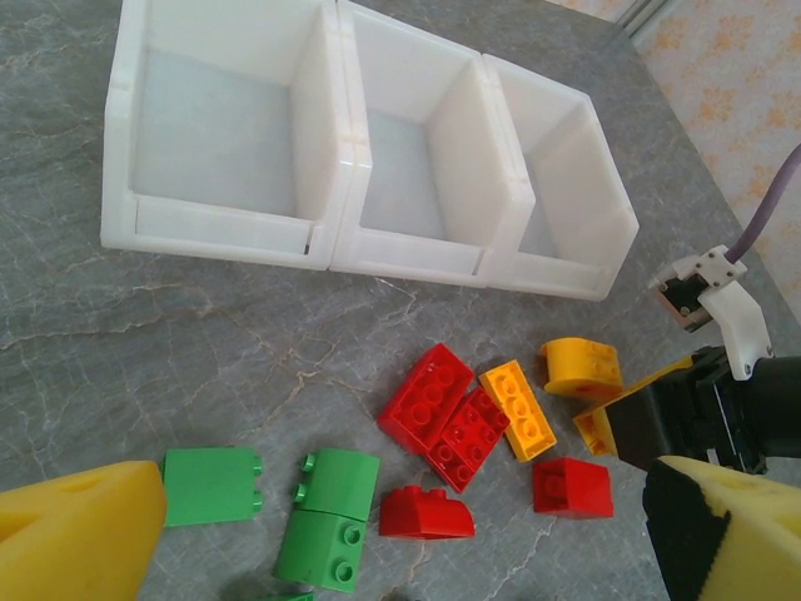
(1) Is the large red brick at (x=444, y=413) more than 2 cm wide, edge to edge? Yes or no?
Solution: yes
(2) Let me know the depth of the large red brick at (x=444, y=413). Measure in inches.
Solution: 11.8 in
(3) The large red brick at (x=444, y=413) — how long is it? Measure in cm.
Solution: 6.7 cm
